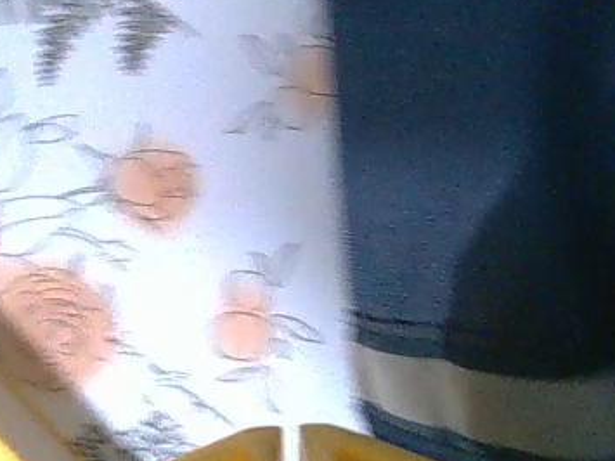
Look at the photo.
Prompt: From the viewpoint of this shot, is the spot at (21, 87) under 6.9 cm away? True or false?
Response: false

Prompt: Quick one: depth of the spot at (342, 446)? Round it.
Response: 8 cm

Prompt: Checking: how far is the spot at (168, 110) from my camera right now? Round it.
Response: 15 cm

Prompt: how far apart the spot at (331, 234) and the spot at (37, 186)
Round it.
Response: 7 cm

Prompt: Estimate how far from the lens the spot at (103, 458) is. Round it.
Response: 15 cm

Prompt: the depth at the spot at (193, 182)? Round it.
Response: 15 cm

